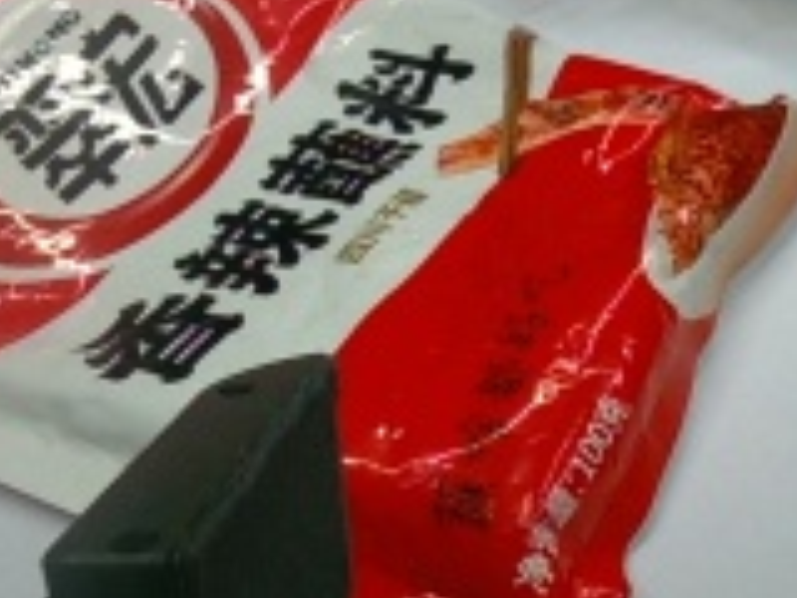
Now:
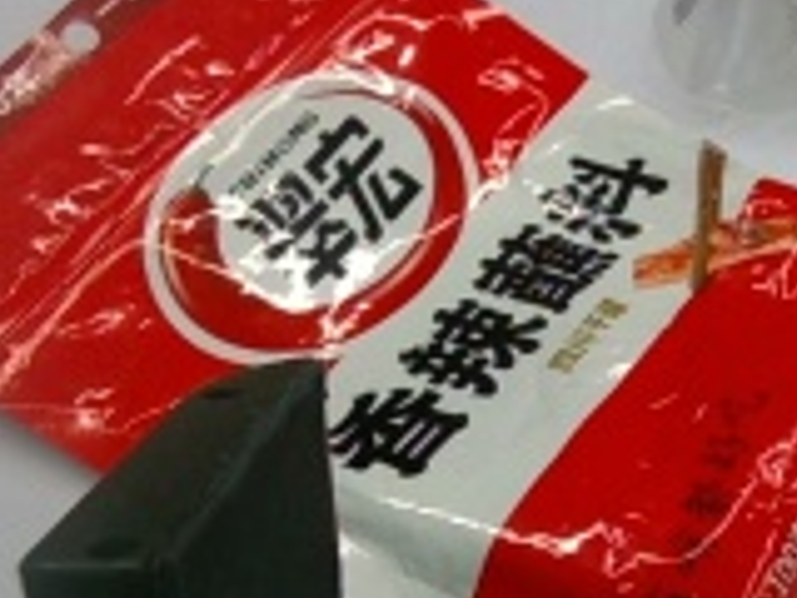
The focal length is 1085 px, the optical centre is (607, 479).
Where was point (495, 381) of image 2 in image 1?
[277, 279]
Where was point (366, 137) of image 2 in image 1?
[137, 35]
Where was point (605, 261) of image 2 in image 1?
[405, 152]
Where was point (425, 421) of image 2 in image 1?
[197, 325]
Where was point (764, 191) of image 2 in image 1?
[575, 67]
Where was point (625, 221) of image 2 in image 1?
[429, 111]
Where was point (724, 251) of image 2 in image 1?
[534, 132]
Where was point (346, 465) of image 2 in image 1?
[107, 378]
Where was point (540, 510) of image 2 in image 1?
hidden
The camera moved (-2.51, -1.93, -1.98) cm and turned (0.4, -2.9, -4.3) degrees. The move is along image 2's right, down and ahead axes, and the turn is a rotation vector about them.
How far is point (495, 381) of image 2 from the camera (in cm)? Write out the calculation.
Match in image 1: (277, 279)
Lens distortion: small
Without the rotation = (277, 279) rotated by (-0.4, 2.9, 4.3) degrees = (352, 268)
Disparity in x = 352 - 495 = -143 px
Pixels from centre = 352 - 607 = -255 px
Depth = (focal length * move right - pixels from centre * move ahead) / disparity = (1085 * (-2.51) - (-255) * (-1.98)) / (-143) = (-2723.35 - 504.9) / (-143) = -3228.25 / (-143) = 22.6 cm
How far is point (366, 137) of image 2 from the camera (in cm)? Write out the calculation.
Match in image 1: (137, 35)
Lens distortion: small
Without the rotation = (137, 35) rotated by (-0.4, 2.9, 4.3) degrees = (235, 21)
Disparity in x = 235 - 366 = -131 px
Pixels from centre = 235 - 607 = -372 px
Depth = (focal length * move right - pixels from centre * move ahead) / disparity = (1085 * (-2.51) - (-372) * (-1.98)) / (-131) = (-2723.35 - 736.56) / (-131) = -3459.91 / (-131) = 26.4 cm
